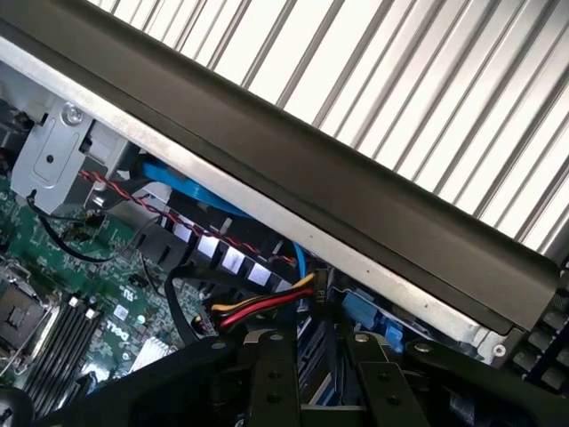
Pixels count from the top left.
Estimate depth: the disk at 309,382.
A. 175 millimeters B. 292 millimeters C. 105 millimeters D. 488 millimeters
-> A.
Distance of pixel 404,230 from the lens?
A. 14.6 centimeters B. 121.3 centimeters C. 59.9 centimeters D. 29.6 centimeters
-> A.
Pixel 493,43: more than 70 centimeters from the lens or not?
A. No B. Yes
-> A.
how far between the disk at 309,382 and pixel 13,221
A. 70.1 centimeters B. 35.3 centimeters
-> B.
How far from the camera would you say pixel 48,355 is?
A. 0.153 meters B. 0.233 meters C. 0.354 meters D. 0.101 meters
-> C.
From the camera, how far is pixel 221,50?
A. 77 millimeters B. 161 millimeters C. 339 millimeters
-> C.
